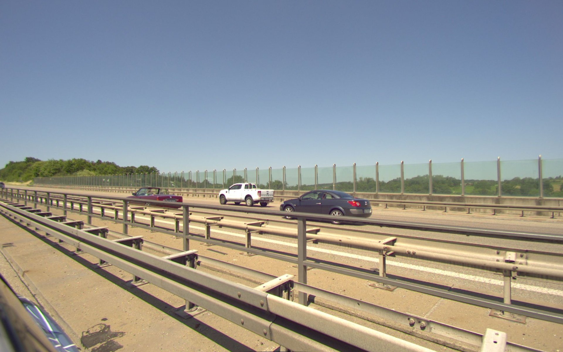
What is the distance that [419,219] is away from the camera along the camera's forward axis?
32.8 feet

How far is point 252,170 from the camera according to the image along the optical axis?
1316 inches

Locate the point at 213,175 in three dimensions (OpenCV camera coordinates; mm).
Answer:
(-8330, 122, 38402)

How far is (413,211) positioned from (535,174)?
516 inches

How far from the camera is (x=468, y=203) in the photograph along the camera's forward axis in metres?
18.5

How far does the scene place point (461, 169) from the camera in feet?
65.1

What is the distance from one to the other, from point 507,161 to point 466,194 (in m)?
3.00

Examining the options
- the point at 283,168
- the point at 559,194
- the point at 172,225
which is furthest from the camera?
the point at 283,168

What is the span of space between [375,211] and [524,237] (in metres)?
4.53

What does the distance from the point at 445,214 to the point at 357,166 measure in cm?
807

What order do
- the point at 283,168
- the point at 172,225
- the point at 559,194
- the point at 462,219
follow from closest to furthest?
the point at 172,225, the point at 462,219, the point at 559,194, the point at 283,168

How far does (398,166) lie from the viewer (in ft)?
74.1

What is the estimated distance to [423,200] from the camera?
2129 centimetres

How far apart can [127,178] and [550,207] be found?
60330 millimetres

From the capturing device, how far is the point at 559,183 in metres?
16.7

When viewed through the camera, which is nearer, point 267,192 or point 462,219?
point 462,219

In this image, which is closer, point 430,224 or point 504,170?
point 430,224

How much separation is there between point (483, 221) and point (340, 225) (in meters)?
8.92

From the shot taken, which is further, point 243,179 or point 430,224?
point 243,179

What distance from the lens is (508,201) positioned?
18.1 m

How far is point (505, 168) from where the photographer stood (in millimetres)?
18331

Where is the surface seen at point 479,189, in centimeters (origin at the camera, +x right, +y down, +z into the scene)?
(1333, 91, 1925)

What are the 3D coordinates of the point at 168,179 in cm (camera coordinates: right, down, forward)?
(-1723, 69, 4644)
